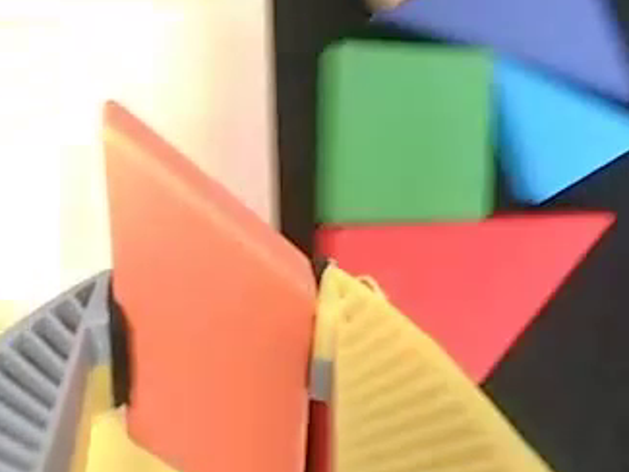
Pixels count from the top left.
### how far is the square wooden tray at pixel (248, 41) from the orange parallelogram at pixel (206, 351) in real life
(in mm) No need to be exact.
~68 millimetres

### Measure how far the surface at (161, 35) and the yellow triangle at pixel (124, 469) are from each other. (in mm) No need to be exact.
Around 82 millimetres.

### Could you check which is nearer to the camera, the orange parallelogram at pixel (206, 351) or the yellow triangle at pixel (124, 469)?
The orange parallelogram sits closer.

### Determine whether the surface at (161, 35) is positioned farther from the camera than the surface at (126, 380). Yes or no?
yes

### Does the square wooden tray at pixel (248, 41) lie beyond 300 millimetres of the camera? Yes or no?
no

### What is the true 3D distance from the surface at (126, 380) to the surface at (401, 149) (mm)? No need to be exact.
I get 82 millimetres.

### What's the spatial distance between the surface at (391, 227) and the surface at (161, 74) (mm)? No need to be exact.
It comes to 57 millimetres.

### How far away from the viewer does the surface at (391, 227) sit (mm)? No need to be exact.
Looks like 183 millimetres.

